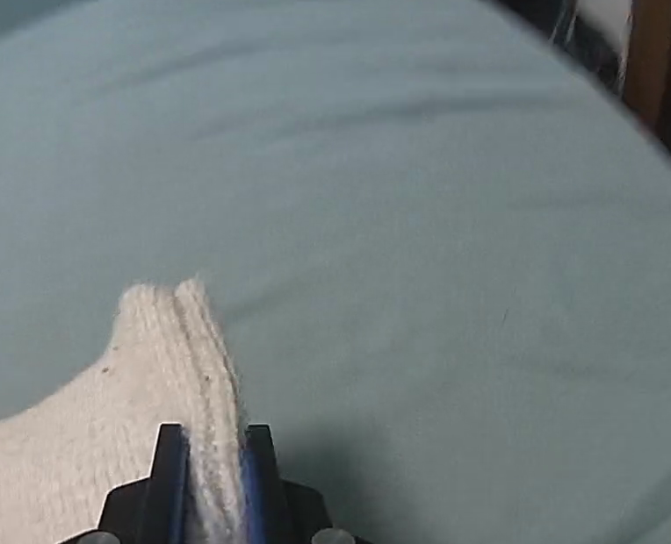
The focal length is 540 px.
please estimate depth for point 557,438
(Unit: centimetres) The camera is 17.1 centimeters from point 557,438.
I need the actual distance from point 313,437 to point 364,358, not the on-screen one. (Unit: centimetres) Estimated: 3.6 centimeters.
Need depth of point 313,437 from the camera. (Unit: centimetres) 17.9 centimeters.
Find the real distance, not the image one, between point 394,424 and point 468,347. (Unit: centimetres) It comes to 4.1 centimeters.
Which is farther from the spot the photo was taken from, point 364,358 or point 459,468? Probably point 364,358.
Depth-wise, point 569,448 or point 468,347: which comes first? Looks like point 569,448.
How far away from the viewer does point 394,424 sit in centimetres? It's roughly 18.0 centimeters from the lens.
